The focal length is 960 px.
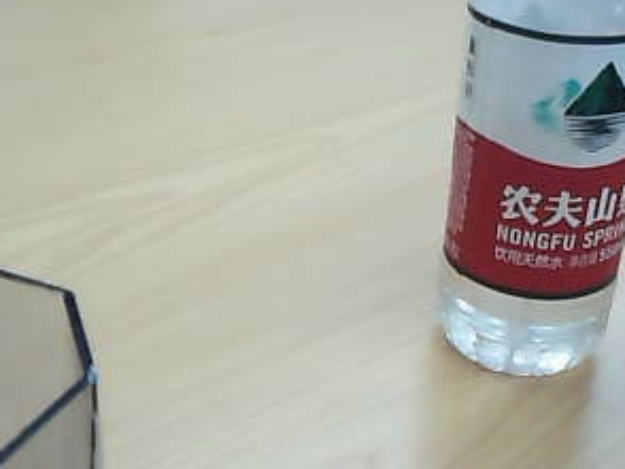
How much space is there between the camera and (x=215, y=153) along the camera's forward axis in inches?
20.43

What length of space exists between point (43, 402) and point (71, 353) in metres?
0.02

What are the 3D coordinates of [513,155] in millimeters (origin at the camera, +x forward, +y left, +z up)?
(312, -64, 25)

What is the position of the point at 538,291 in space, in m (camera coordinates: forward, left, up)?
(0.333, -0.078, -0.020)

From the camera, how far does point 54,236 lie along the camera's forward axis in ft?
1.44

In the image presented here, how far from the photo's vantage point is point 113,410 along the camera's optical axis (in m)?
0.34

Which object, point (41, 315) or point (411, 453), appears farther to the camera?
point (411, 453)

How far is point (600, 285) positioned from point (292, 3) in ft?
1.57

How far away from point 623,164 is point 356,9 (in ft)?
1.51

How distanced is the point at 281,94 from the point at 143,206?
15.9 cm

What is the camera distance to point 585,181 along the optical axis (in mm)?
311

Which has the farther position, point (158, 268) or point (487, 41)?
point (158, 268)

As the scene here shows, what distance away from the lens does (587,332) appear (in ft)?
1.14

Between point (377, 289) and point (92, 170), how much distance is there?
0.18m

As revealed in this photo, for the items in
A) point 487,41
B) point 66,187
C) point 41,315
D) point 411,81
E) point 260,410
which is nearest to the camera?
point 41,315

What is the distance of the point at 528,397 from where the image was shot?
345 mm

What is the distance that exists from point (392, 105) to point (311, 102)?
0.05m

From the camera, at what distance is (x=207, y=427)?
0.33 metres

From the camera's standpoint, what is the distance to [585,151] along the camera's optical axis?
30.5 cm

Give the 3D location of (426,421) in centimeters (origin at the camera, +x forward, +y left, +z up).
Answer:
(33.2, -4.0, -6.5)

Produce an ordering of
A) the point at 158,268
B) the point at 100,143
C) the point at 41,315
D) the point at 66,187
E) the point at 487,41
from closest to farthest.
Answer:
the point at 41,315
the point at 487,41
the point at 158,268
the point at 66,187
the point at 100,143

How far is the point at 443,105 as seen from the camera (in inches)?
23.02

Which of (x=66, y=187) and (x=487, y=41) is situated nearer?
(x=487, y=41)
